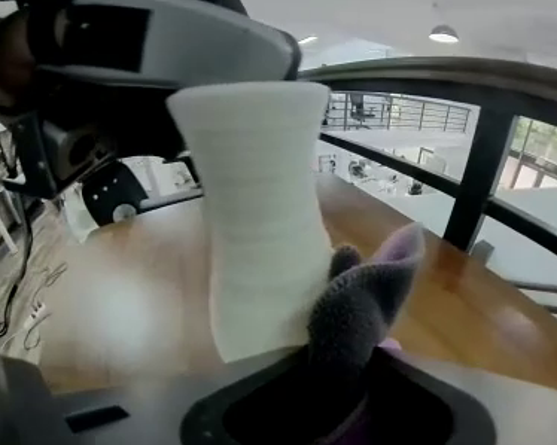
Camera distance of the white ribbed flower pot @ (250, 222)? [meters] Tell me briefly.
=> The distance between the lens and the white ribbed flower pot @ (250, 222) is 0.09 m.
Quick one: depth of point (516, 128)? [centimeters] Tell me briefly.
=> The camera is separated from point (516, 128) by 22 cm.
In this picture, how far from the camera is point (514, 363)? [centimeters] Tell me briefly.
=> Point (514, 363) appears at a camera distance of 12 cm.
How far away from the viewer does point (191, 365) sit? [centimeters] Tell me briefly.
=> The estimated depth of point (191, 365) from the camera is 20 cm.
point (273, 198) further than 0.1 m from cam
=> No.
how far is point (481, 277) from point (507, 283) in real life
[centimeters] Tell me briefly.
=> The estimated distance from point (481, 277) to point (507, 283) is 4 cm.
